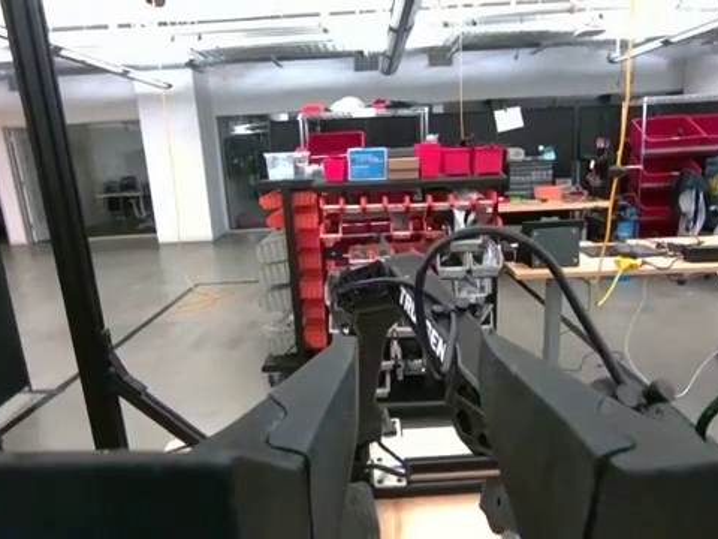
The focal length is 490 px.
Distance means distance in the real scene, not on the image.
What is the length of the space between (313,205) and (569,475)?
9.794 ft

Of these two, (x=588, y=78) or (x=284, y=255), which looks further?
(x=588, y=78)

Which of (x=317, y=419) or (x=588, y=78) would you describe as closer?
(x=317, y=419)

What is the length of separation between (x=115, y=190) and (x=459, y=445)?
631.2 centimetres

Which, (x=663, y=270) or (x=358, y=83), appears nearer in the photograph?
(x=663, y=270)

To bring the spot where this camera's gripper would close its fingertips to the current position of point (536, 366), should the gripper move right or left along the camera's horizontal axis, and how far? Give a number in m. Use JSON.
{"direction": "right", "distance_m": 0.019}

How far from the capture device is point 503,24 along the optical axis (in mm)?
5334

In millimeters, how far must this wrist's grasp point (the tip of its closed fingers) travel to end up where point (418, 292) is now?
342

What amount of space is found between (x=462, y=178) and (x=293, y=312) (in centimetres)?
133.8

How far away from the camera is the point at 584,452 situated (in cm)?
5.9

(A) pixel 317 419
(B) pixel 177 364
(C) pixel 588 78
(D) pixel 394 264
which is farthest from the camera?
(C) pixel 588 78

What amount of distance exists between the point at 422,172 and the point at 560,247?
818 mm

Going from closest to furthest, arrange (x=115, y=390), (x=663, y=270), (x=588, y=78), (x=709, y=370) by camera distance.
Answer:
(x=115, y=390) < (x=663, y=270) < (x=709, y=370) < (x=588, y=78)

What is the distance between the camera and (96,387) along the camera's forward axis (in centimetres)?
71.4

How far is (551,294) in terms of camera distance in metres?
2.837

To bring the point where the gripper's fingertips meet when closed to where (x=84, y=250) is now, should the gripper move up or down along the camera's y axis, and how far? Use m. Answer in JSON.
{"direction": "up", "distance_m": 0.046}

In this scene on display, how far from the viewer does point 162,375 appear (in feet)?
10.811

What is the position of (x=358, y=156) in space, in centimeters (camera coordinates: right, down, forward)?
(-0.1, -58.2, 248.6)

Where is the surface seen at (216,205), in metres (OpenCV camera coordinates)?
(-1.822, -0.811, 6.182)

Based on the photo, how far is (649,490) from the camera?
0.048 m

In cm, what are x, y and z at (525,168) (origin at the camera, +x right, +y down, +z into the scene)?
(192.9, -116.4, 550.2)

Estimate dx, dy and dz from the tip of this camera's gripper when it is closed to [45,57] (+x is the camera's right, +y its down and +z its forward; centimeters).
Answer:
(-42.1, -29.6, 52.1)

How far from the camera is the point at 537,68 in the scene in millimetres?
5566

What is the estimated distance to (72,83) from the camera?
5.843 m

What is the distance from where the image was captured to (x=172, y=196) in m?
6.097

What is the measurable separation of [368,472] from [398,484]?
2.02 inches

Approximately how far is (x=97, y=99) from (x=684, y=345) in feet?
21.575
